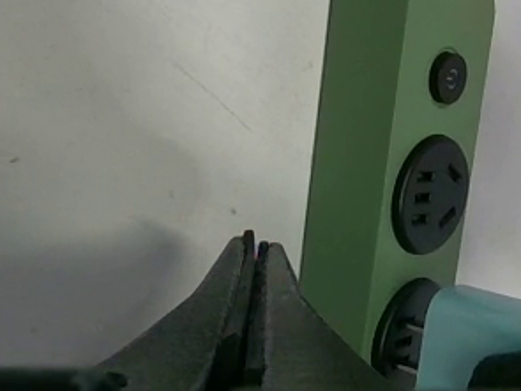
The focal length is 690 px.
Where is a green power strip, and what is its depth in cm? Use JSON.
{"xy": [408, 25], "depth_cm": 18.5}
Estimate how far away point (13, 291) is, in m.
0.154
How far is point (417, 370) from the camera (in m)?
0.208
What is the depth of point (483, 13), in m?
0.208
